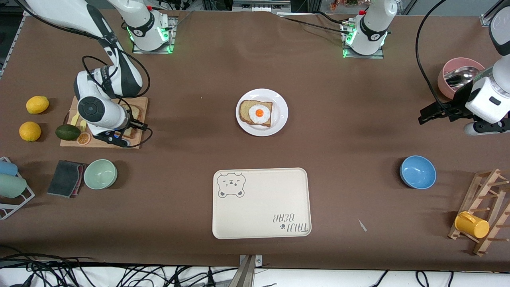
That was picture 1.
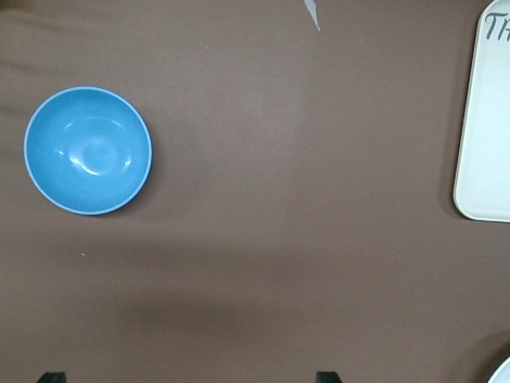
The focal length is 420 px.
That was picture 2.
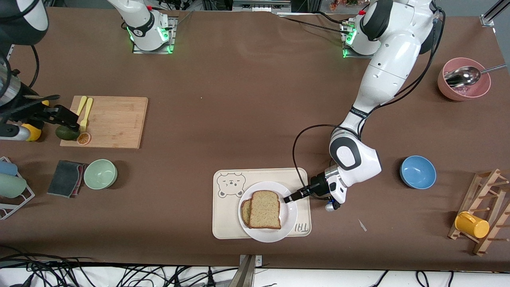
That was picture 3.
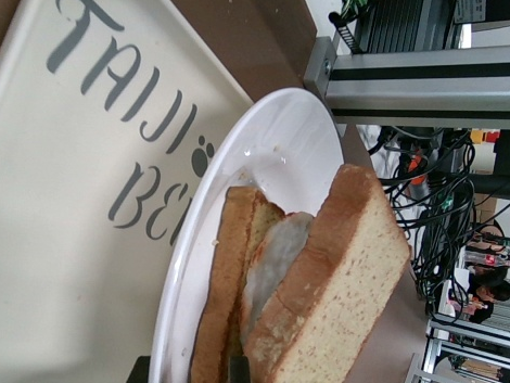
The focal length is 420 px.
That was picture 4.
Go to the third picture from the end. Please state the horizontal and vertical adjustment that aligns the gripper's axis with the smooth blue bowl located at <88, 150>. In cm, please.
14.0 left and 11.6 up
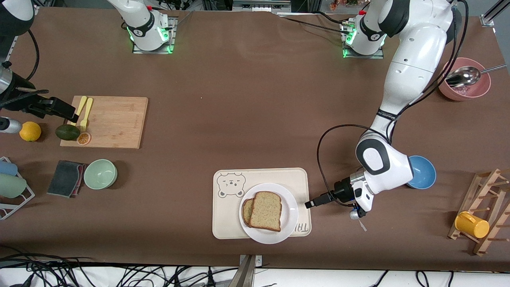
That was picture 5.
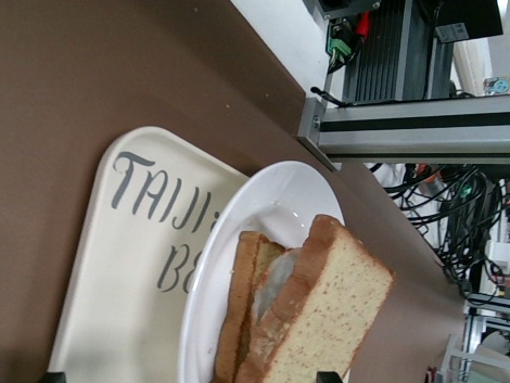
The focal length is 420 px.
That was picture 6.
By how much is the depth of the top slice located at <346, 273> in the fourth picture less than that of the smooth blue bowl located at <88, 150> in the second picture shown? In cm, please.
29.0
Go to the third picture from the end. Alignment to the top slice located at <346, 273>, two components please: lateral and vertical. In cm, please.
6.8 right and 3.7 up
